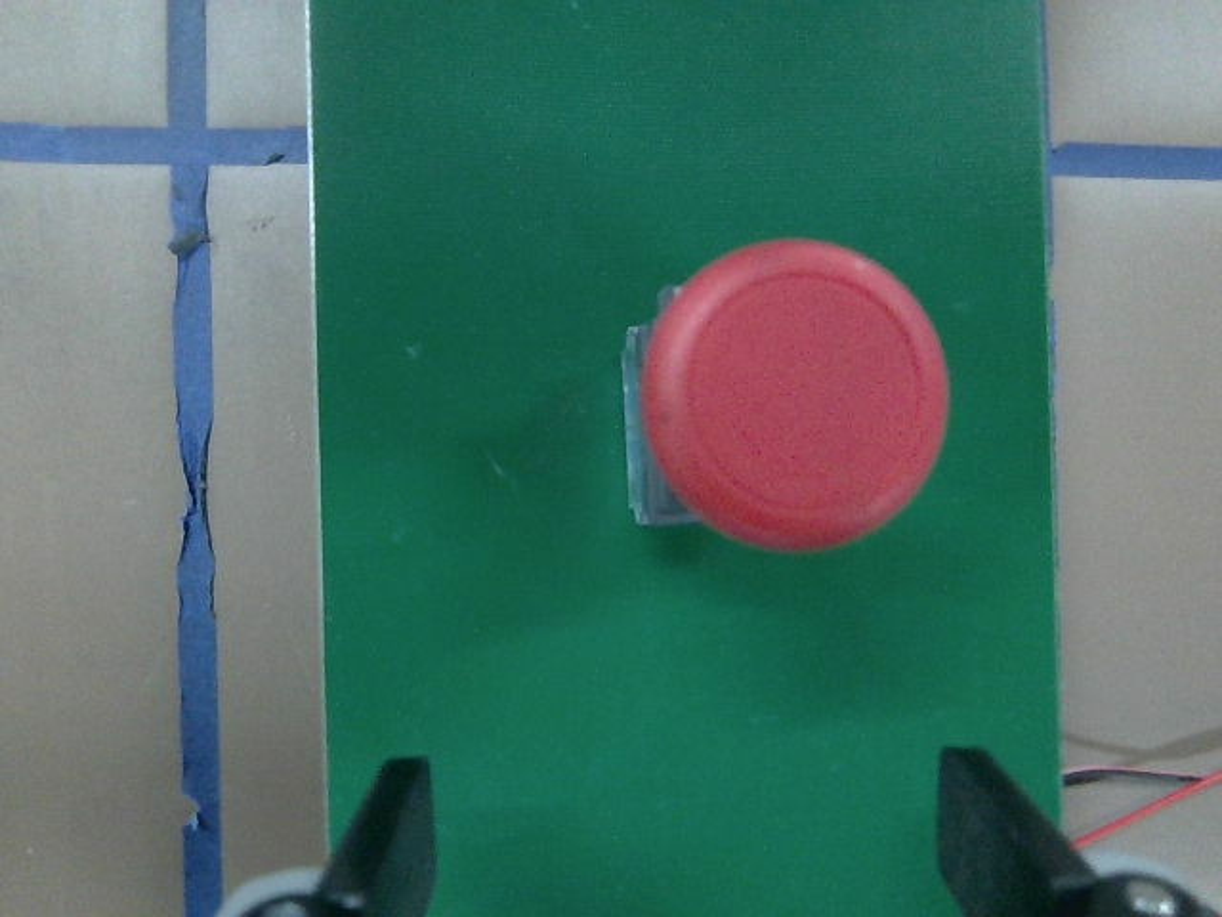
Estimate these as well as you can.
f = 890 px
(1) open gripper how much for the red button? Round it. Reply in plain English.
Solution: Around 5 cm, I'd say.
